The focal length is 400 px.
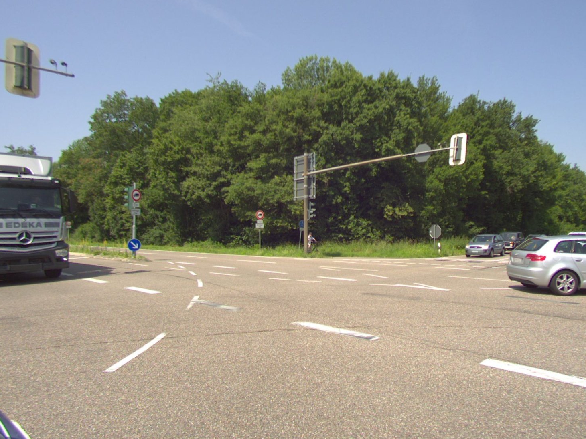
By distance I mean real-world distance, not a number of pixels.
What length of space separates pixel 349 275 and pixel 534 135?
48.8 m

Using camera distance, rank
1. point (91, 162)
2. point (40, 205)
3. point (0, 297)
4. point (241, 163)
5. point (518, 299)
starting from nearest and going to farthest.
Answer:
point (518, 299) → point (0, 297) → point (40, 205) → point (241, 163) → point (91, 162)

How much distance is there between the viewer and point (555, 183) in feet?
182

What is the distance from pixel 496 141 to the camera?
46.9 m

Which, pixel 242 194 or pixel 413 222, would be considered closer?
pixel 242 194

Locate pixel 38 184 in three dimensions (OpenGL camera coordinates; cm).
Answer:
(-765, 103, -1257)

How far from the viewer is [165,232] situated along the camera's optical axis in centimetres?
4797

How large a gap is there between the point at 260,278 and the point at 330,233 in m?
24.7

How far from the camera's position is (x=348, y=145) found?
40208 millimetres

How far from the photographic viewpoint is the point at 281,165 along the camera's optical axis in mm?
35044

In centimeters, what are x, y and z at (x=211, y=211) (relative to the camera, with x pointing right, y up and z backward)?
(-818, 75, -4094)

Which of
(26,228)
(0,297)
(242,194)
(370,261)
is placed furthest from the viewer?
(242,194)

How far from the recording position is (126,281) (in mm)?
11499

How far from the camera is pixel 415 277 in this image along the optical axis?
13.1 meters

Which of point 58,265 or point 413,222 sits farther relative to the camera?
point 413,222

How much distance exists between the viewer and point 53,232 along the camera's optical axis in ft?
41.1

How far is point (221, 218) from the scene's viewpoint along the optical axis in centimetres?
4117

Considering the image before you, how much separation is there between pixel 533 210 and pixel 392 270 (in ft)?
170

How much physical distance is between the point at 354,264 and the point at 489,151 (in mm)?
31108

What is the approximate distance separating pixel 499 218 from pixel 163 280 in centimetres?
4695

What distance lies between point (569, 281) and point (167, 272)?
39.6 feet

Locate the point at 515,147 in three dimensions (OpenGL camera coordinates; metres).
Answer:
(28.66, 9.04, -50.00)

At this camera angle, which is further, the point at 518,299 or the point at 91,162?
the point at 91,162
